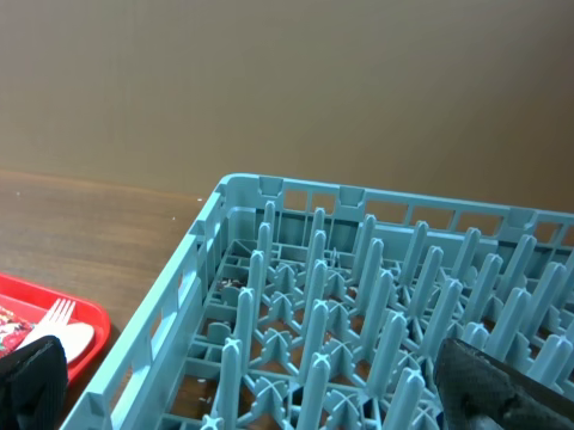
Along the viewing axis, the surface at (218, 97) lies beyond the surface at (563, 293) by 12.6 cm.
The photo places the surface at (90, 206) at a depth of 56.4 cm.
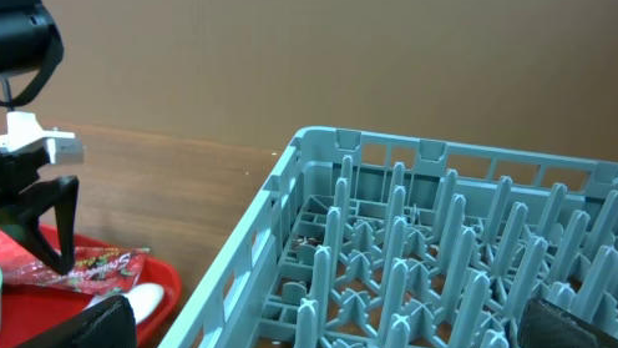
The photo places the surface at (56, 180) at a depth of 32.8 cm.
